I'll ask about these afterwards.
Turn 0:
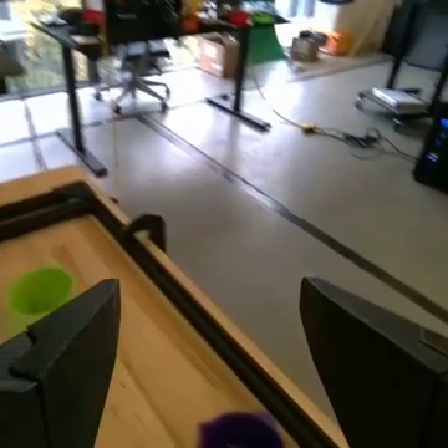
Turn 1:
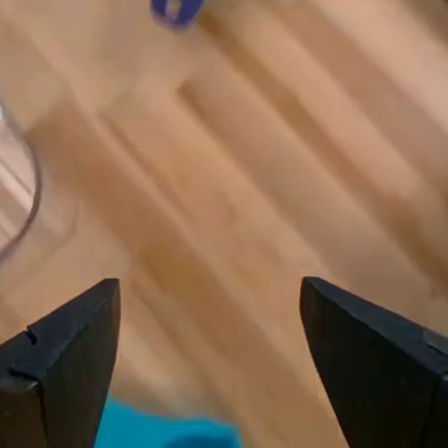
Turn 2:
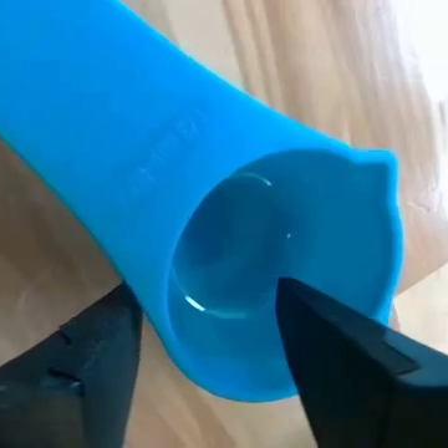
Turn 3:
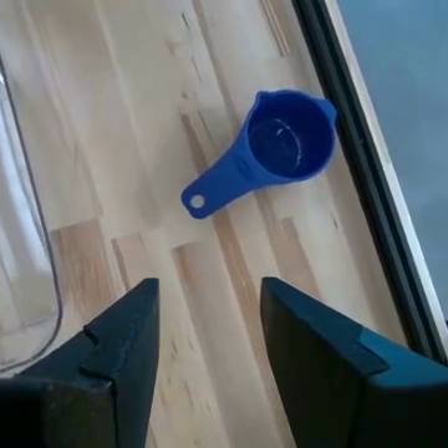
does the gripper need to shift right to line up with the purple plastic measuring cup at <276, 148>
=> Yes
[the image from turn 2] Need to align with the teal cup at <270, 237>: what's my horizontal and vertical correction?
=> Roughly 17 mm to the right and 10 mm up.
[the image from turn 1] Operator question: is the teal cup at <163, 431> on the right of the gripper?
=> No
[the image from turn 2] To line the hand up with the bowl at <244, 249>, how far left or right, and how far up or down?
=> 10 mm to the right and 6 mm up to line up with the bowl at <244, 249>.
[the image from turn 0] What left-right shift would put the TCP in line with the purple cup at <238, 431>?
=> Estimate: 42 mm to the right.
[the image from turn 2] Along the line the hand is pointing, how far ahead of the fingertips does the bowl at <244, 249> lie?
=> Estimated 15 mm.
